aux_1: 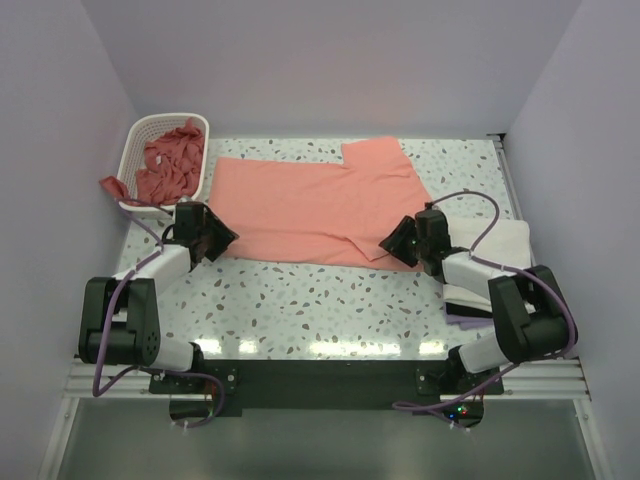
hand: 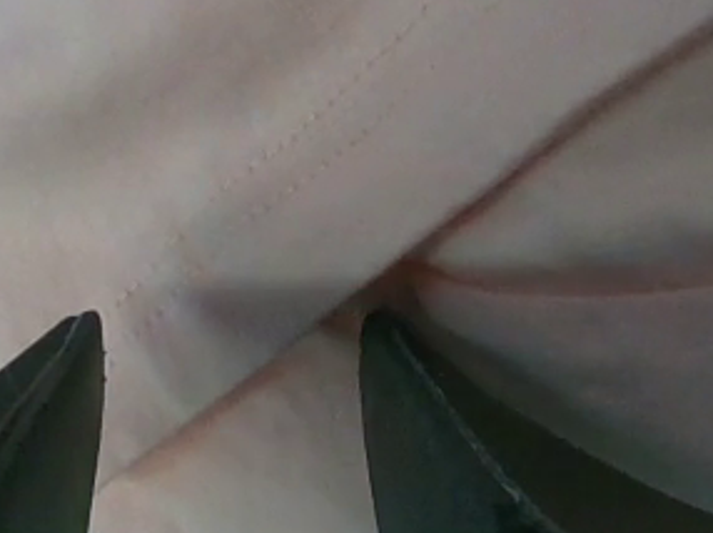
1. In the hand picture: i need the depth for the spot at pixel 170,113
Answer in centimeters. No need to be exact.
That's 16 centimeters.
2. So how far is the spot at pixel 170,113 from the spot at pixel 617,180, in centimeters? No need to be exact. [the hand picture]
My estimate is 7 centimeters.
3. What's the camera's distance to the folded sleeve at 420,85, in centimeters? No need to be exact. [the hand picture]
The depth is 14 centimeters.
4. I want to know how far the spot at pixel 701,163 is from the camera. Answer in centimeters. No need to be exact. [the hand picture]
About 13 centimeters from the camera.
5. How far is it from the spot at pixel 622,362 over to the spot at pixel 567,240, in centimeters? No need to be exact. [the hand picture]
Just about 2 centimeters.
